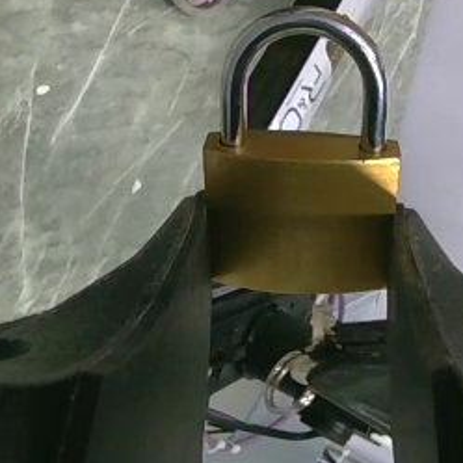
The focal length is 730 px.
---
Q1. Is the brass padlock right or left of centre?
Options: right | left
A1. right

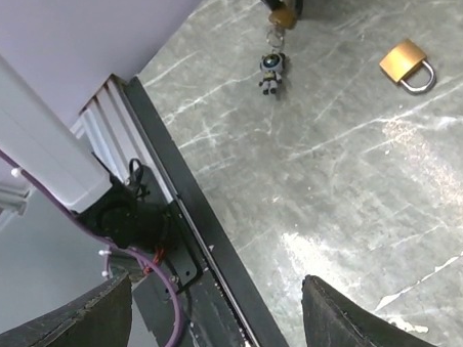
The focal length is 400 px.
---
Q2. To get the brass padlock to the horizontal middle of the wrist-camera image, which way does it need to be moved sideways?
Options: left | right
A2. left

